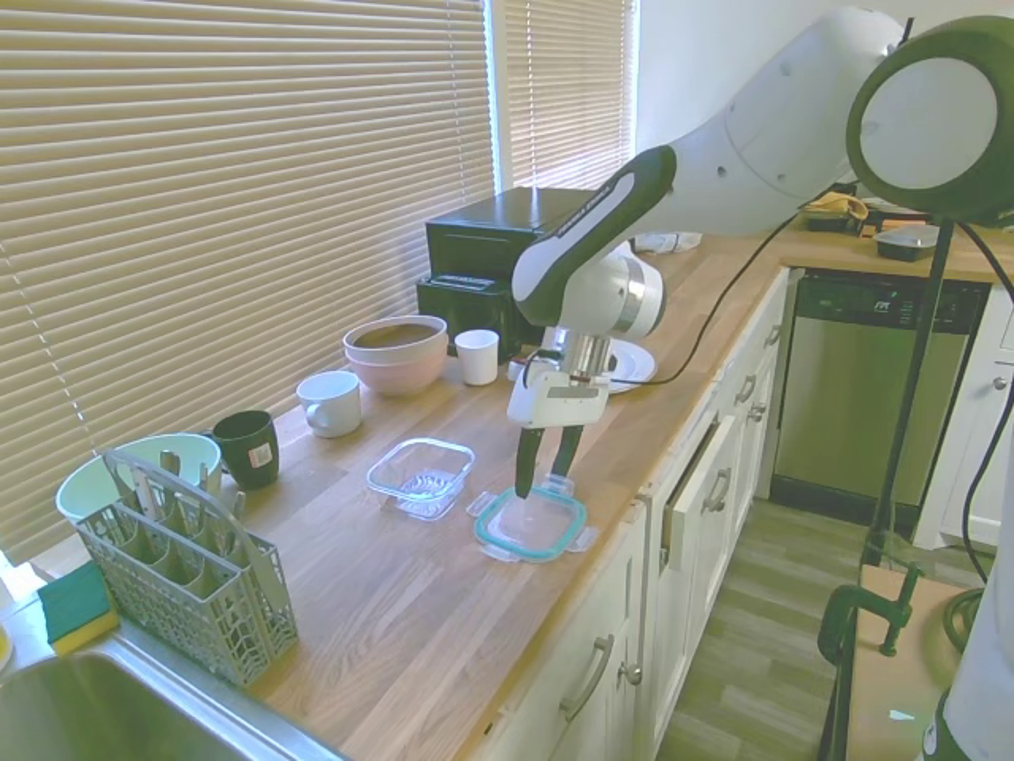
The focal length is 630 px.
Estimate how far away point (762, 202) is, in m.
0.51
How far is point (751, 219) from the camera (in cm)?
53.2
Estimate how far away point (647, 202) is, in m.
0.55
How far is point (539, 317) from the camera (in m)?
0.69
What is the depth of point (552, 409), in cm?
79.4
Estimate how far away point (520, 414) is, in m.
0.76
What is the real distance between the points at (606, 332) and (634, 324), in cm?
3.3
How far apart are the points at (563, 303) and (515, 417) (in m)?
0.17
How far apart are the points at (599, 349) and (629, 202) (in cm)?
26.9
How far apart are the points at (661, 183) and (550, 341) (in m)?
0.30
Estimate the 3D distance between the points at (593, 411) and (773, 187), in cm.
44.6
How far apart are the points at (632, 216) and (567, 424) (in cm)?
38.1
